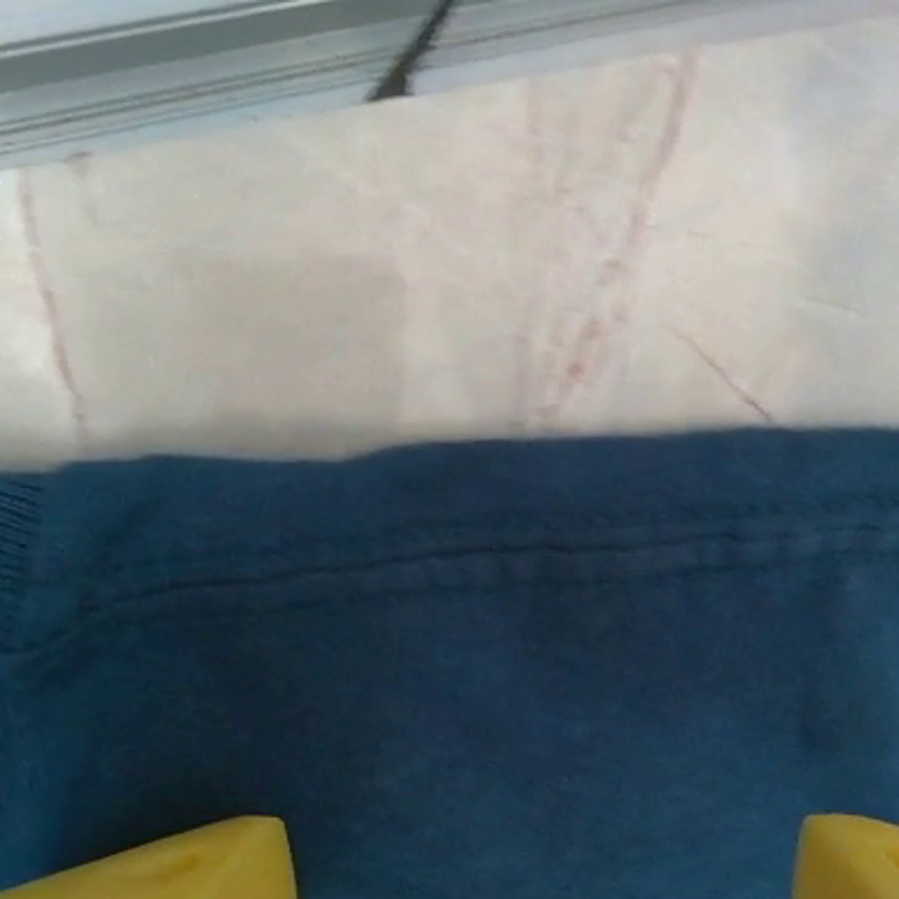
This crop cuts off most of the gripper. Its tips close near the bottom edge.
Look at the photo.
### Does the ray from the fingers go within 4 cm of the aluminium rail at column 503, row 12?
No

